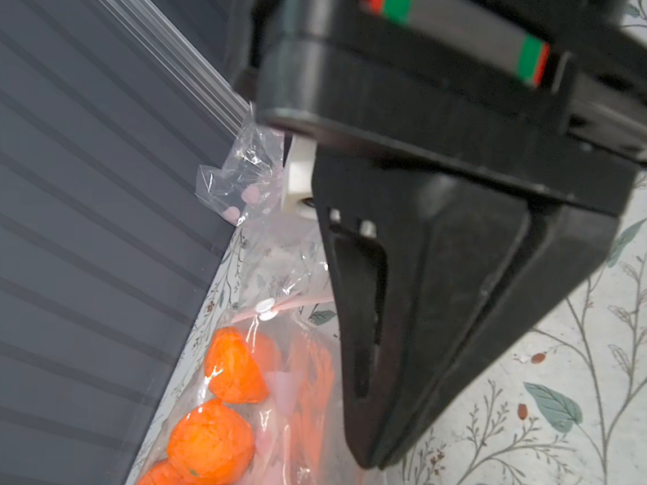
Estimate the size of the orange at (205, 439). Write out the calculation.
Real span ≈ 6.3 cm
Edges: (184, 418), (241, 475)
Span in the image = √((241 − 184)² + (475 − 418)²) = 81 px
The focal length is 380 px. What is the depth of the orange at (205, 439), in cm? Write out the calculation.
Distance = focal length × real span / span in the image = 380 × 6.3 / 81 = 29.6 cm
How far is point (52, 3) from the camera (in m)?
0.457
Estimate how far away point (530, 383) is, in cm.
21.9
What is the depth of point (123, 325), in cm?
49.2
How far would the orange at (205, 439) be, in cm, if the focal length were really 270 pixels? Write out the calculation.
Distance = focal length × real span / span in the image = 270 × 6.3 / 81 = 21.0 cm
